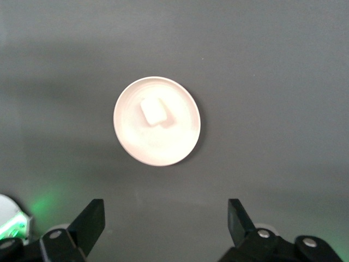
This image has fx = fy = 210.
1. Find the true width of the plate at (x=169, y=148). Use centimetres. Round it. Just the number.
20
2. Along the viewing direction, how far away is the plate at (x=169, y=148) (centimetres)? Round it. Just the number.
48
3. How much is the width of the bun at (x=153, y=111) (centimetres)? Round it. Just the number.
5
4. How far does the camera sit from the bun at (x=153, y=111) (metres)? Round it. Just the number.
0.43
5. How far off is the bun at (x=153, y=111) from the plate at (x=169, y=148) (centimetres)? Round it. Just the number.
10
